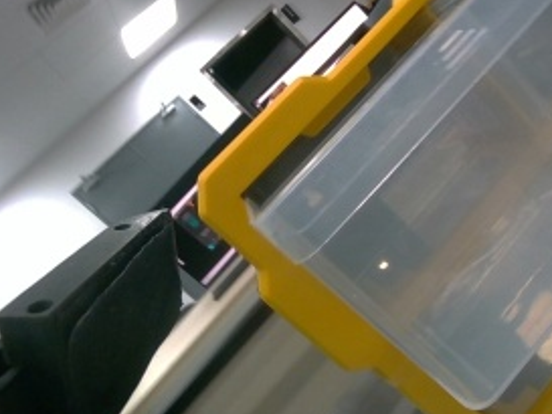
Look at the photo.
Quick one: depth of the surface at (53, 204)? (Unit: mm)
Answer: Looks like 3991 millimeters.
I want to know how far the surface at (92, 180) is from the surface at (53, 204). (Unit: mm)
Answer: It comes to 429 millimeters.
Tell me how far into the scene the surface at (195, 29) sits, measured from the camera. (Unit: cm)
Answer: It's 417.6 centimeters away.
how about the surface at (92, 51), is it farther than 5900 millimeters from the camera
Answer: No.
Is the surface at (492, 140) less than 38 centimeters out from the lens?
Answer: Yes.
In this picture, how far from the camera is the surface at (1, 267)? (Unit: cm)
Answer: Its depth is about 393.3 centimeters.
